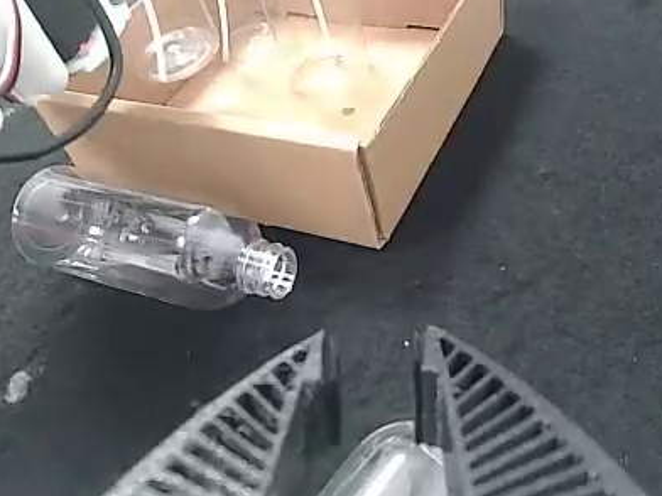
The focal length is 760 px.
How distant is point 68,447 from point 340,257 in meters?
0.108

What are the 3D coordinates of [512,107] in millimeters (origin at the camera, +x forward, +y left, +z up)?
(311, -76, 59)

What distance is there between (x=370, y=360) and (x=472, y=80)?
13.9 centimetres

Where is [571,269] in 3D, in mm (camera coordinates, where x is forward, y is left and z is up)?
(250, -81, -7)

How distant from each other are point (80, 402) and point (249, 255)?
7.3 cm

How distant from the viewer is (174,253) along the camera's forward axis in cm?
26.7

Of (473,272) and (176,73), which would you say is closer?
(473,272)

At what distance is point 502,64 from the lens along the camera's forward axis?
1.087ft

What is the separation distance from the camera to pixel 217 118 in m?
0.271

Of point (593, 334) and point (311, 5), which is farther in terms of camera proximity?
point (311, 5)

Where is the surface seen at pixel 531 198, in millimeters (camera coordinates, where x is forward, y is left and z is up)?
(275, -74, 18)

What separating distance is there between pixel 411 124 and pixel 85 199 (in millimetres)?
120

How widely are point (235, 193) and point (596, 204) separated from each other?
134 millimetres

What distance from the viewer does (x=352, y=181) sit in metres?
0.251

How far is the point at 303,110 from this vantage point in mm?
339

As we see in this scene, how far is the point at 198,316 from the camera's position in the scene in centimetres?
27.7

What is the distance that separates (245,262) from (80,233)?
6.3 centimetres

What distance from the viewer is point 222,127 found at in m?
0.267

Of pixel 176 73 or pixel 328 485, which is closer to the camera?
pixel 328 485

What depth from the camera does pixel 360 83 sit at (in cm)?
34.3

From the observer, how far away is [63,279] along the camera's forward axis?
30.6cm
